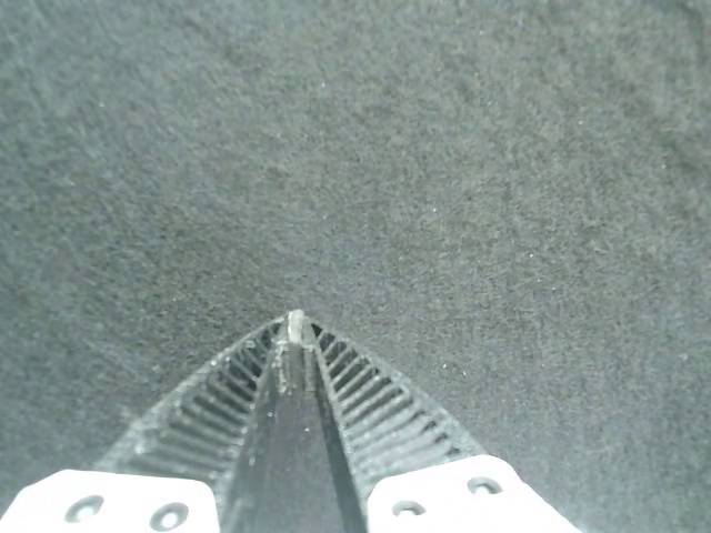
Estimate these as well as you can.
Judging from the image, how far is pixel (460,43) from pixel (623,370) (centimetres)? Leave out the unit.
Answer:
11.9
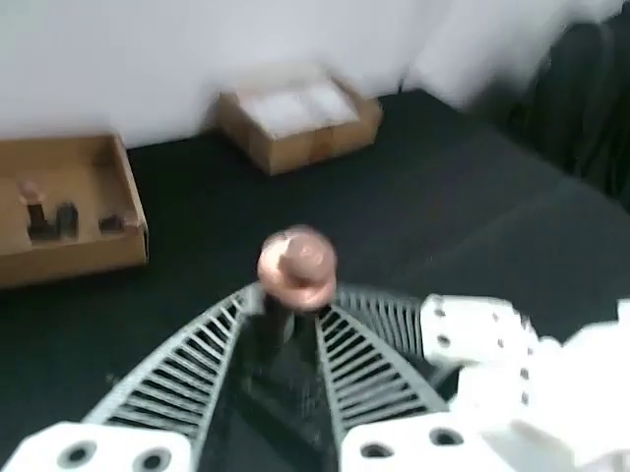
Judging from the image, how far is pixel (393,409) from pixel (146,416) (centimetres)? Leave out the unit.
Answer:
4.6
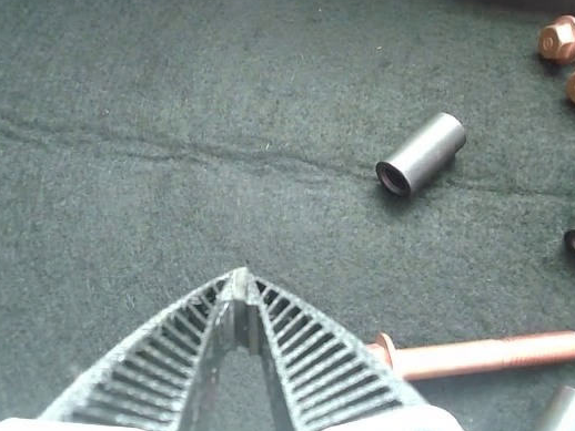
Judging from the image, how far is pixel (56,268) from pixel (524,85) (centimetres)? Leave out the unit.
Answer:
22.9
